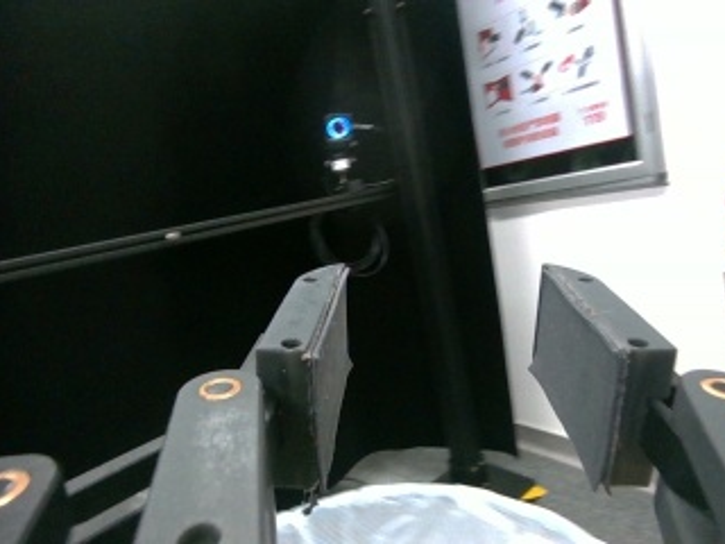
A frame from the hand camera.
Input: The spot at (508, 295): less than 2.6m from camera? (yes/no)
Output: Yes.
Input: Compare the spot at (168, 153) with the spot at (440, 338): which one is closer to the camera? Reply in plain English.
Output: Looking at the spot at (168, 153) and the spot at (440, 338), the camera sits closer to the spot at (168, 153).
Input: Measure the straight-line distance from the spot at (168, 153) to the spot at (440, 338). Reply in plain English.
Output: The spot at (440, 338) lies at a distance from the spot at (168, 153) of about 0.89m.
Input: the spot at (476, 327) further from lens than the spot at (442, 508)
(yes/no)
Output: Yes.
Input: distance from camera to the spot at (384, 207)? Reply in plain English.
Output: The distance between the lens and the spot at (384, 207) is 1.50m.
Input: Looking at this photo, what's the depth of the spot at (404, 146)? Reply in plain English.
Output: From the viewpoint of this photo, the spot at (404, 146) is 1.40m away.
